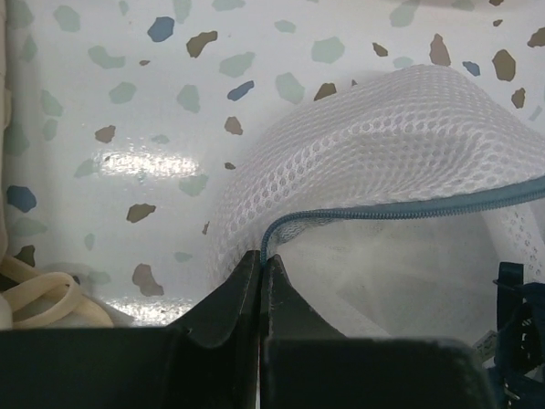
> Are the camera and the spot at (196, 309) separated by more than 5.2 inches?
Options: No | Yes
No
> I'd like the distance from the camera to the spot at (321, 88).
Options: 4 inches | 8 inches | 2 inches
8 inches
> Say which is more distant from the camera: the spot at (348, 210) or the spot at (526, 36).
Options: the spot at (526, 36) | the spot at (348, 210)
the spot at (526, 36)
> Please determine whether the spot at (144, 362) is closer to the camera than the spot at (371, 135).
Options: No | Yes
Yes
> Depth reading at the spot at (322, 161)? No need to be exact.
6 inches
